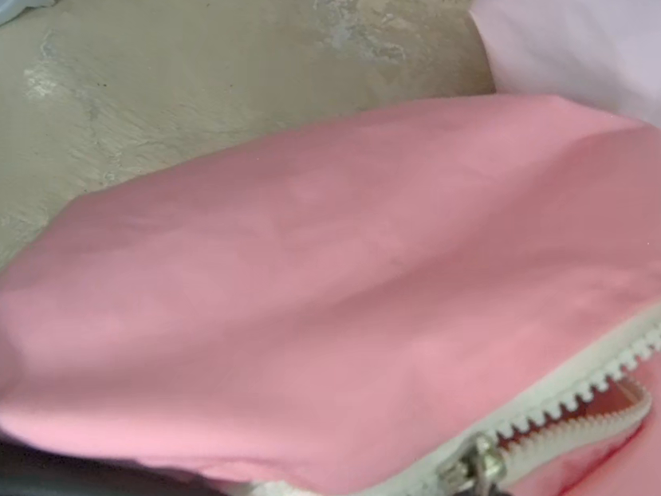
Q: please estimate depth for the point at (267, 49)
A) 57.7 centimeters
B) 93.8 centimeters
C) 35.5 centimeters
D) 152.5 centimeters
A: C
Q: Is it the point at (21, 483) or the point at (84, 110) that's closer to the camera?
A) the point at (21, 483)
B) the point at (84, 110)
A: A
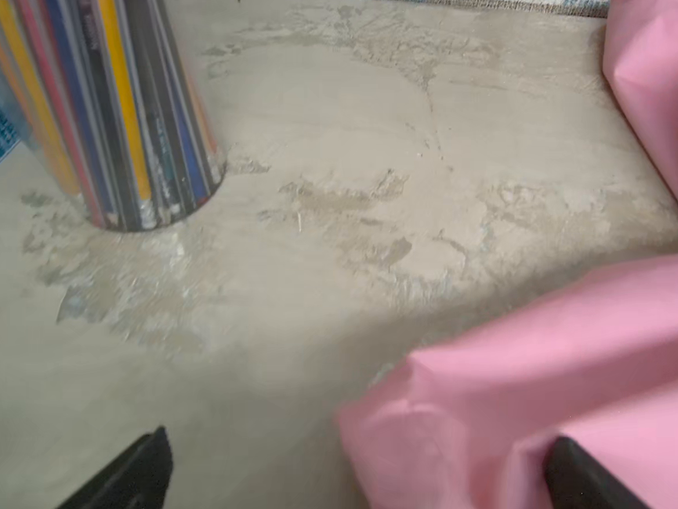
Q: please estimate depth for the point at (617, 504)
A) 2.9 centimeters
B) 4.5 centimeters
C) 7.0 centimeters
D) 10.9 centimeters
A: C
Q: Is it the point at (8, 321) or the point at (512, 14) that's closer to the camera?
A) the point at (8, 321)
B) the point at (512, 14)
A: A
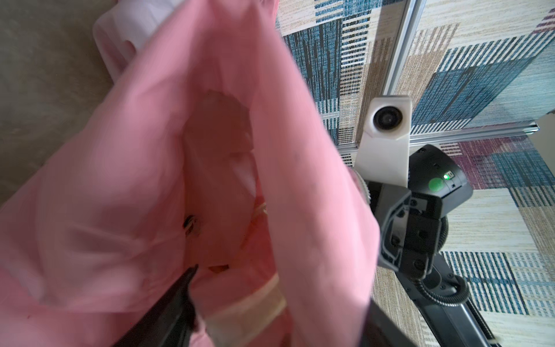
Q: please estimate depth for the point at (110, 37)
A) 14.4 centimeters
B) 22.2 centimeters
C) 9.4 centimeters
D) 6.1 centimeters
A: A
Q: Is it the point at (391, 171) or the point at (388, 61) that's closer to the camera?
A) the point at (391, 171)
B) the point at (388, 61)
A: A
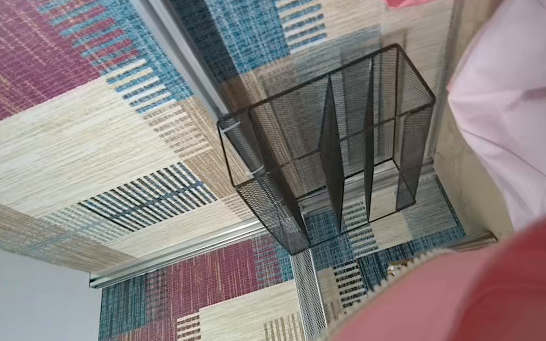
Q: please estimate depth for the point at (528, 69)
A) 25.1 centimeters
B) 42.6 centimeters
C) 14.8 centimeters
A: A
Q: Is it the point at (76, 11) or the point at (309, 203) that's closer to the camera?
A) the point at (309, 203)
B) the point at (76, 11)
A: B
